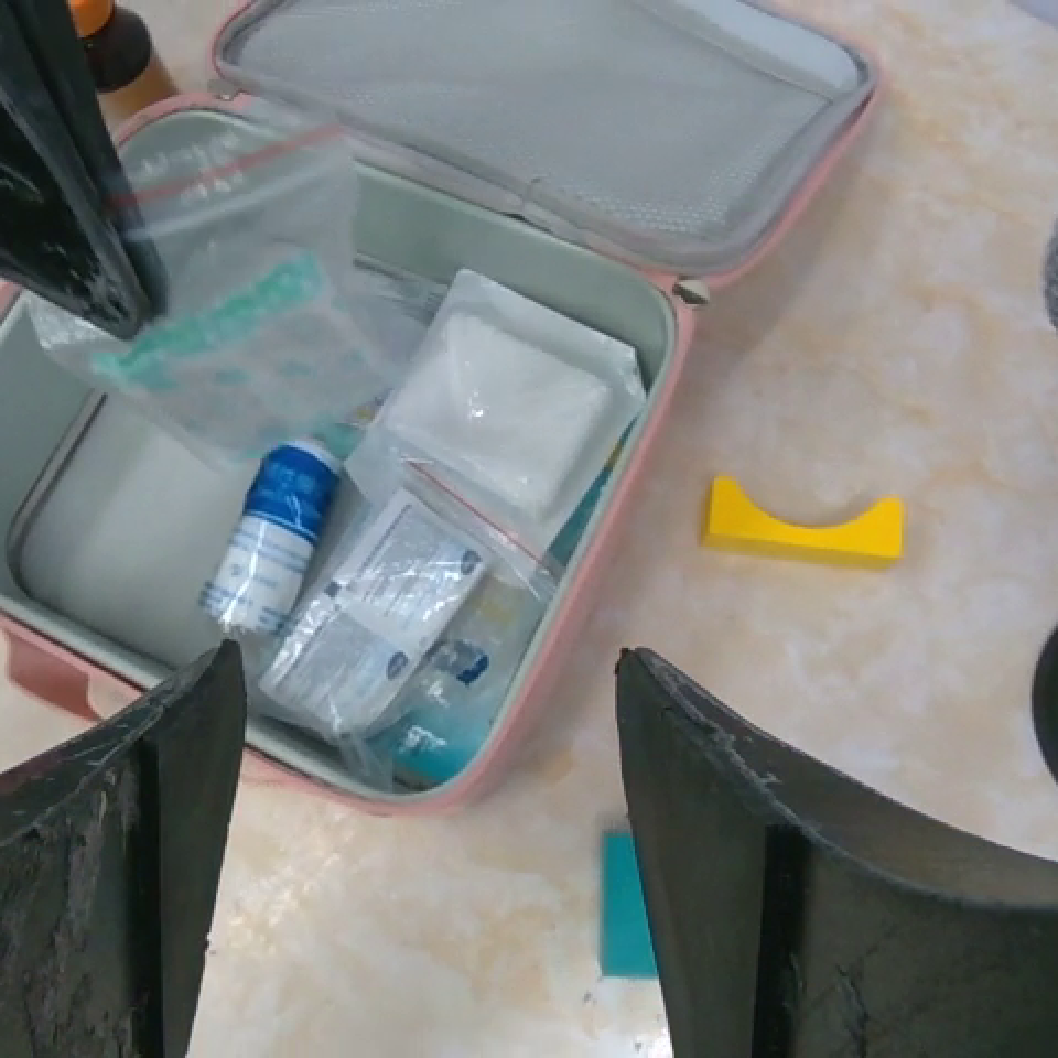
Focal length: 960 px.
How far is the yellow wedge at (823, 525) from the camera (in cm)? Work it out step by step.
True span ≈ 7.9 cm
Edges: (703, 511), (904, 535)
Apparent span = sqrt((904 - 703)^2 + (535 - 511)^2) = 202 px
Depth = focal length * true span / apparent span = 960 * 7.9 / 202 = 37.5 cm
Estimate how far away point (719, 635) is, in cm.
39.6
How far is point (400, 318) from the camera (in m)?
0.42
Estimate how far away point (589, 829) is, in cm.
38.0
